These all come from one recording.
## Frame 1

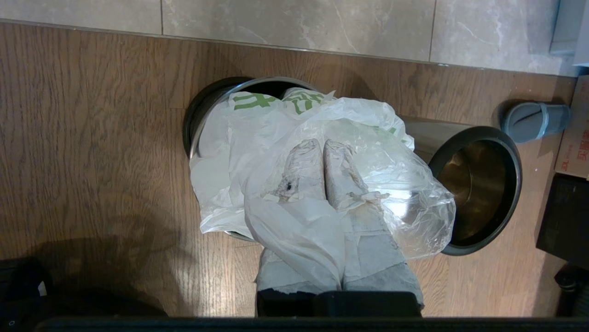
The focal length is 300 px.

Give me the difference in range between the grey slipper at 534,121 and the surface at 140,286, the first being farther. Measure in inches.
7.0 inches
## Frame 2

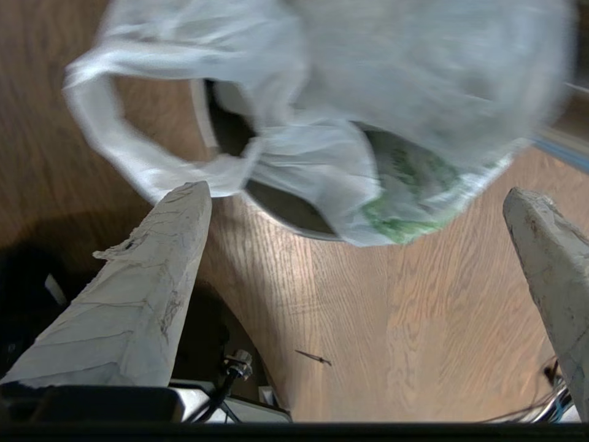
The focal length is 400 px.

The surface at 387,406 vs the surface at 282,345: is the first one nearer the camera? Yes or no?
no
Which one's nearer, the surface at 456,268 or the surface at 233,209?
the surface at 233,209
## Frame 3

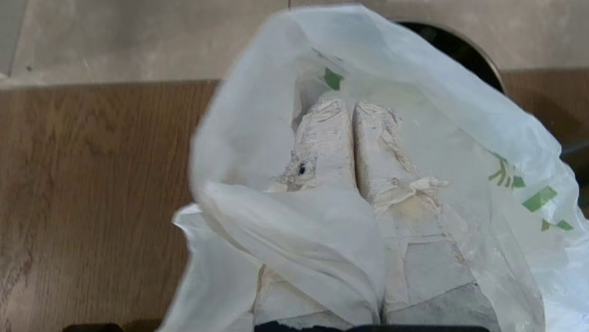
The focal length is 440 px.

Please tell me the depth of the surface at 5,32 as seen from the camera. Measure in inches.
31.8 inches
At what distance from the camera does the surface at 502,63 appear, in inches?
29.0 inches
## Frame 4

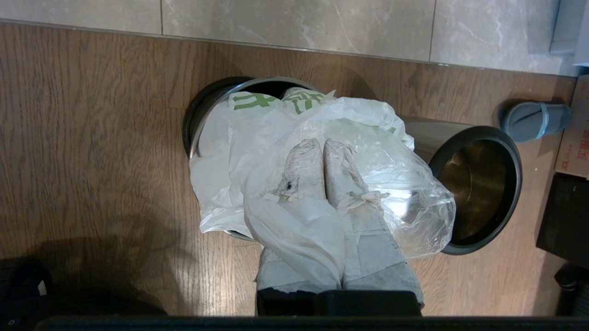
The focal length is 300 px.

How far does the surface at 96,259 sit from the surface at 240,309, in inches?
13.3 inches
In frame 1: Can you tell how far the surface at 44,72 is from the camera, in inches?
20.4 inches
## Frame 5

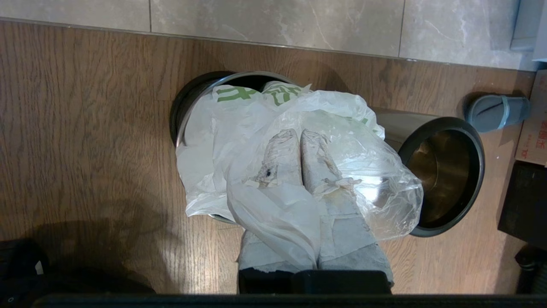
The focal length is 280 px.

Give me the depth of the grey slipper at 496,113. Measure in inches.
32.1 inches
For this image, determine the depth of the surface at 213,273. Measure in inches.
28.0 inches
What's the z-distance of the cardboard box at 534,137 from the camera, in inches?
34.5 inches
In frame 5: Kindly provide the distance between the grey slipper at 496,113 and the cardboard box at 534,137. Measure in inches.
7.7 inches
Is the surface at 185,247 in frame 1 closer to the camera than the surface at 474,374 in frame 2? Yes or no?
yes
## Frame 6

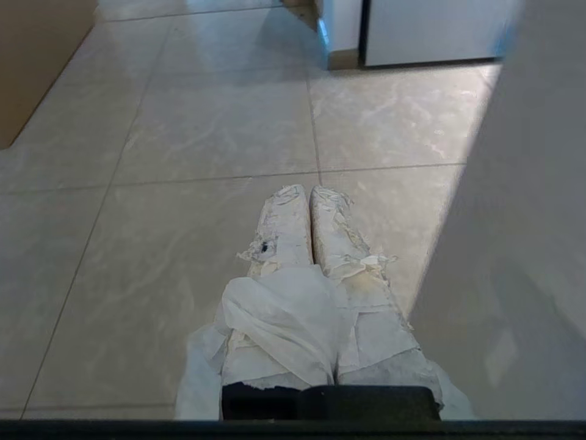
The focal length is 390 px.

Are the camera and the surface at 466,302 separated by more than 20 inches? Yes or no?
no
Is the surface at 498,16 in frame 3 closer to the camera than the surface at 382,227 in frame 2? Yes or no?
no
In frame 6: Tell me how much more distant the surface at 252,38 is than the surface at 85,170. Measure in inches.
22.4 inches
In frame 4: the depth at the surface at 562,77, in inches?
34.5 inches
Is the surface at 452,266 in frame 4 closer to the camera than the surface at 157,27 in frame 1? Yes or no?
no
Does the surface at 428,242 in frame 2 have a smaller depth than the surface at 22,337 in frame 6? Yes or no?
yes
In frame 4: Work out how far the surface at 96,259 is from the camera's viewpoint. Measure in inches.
23.6 inches
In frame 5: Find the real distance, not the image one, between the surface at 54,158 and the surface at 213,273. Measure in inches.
17.4 inches
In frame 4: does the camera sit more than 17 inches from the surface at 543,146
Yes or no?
yes
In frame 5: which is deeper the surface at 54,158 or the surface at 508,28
the surface at 508,28
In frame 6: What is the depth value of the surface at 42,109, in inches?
56.7 inches
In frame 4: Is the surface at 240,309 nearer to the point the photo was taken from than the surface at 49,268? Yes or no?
no
